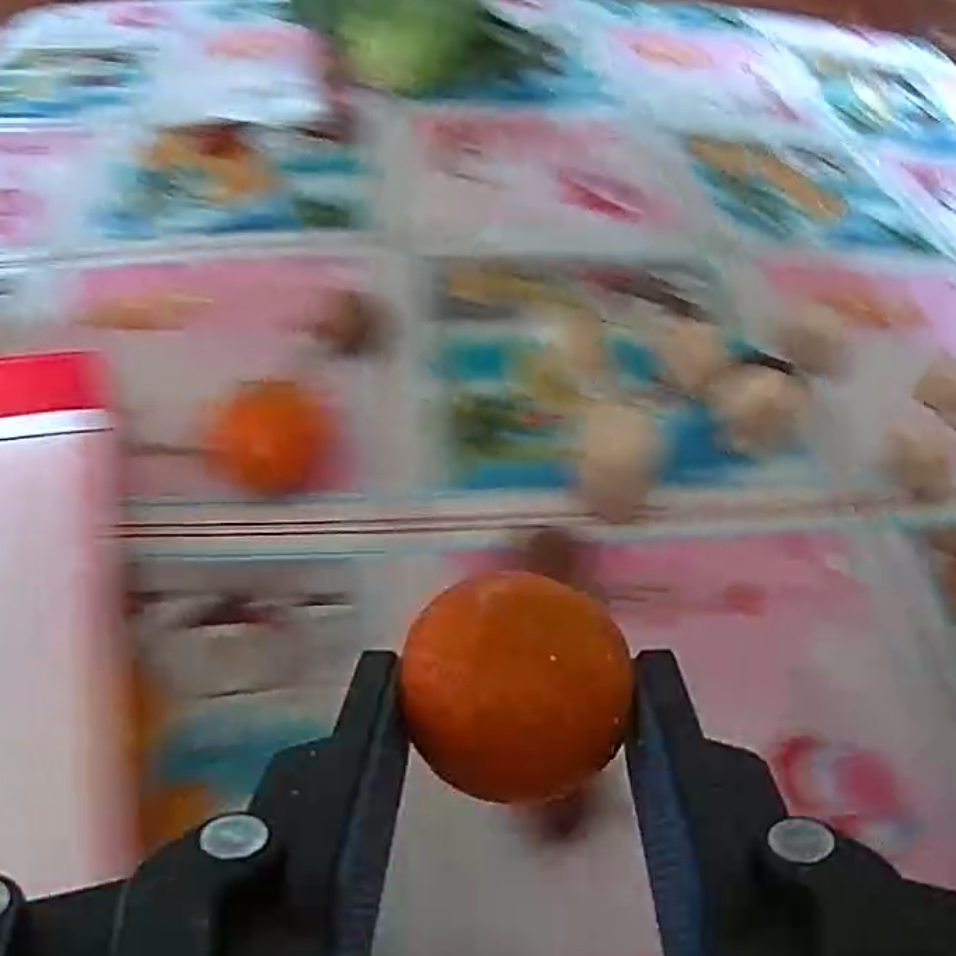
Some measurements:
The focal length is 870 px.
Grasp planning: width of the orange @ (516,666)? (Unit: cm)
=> Best guess: 2.9 centimetres.
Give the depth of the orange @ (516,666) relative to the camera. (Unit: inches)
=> About 4.0 inches from the camera.
